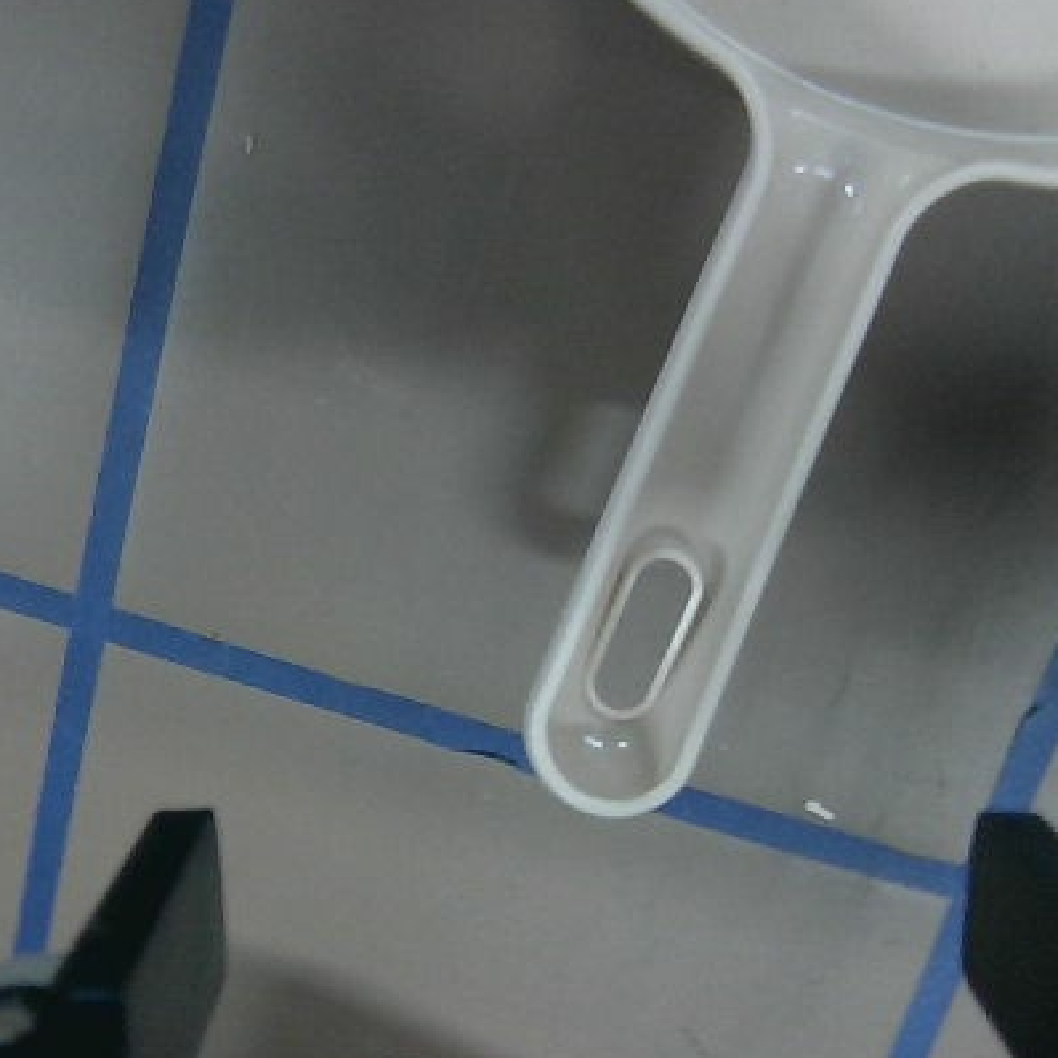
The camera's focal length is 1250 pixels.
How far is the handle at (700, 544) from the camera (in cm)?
27.5
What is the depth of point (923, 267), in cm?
28.1
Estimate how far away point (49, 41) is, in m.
0.287
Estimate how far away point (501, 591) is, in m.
0.308
